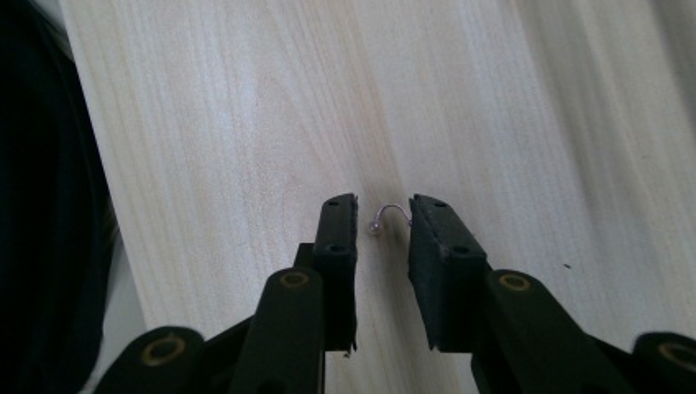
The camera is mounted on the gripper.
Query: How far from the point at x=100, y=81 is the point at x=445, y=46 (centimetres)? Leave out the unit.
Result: 12.6
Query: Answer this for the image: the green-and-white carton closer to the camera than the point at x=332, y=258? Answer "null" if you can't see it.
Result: null
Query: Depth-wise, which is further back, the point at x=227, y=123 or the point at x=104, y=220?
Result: point at x=104, y=220
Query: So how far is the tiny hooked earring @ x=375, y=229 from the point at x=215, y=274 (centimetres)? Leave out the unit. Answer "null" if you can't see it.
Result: 6.0
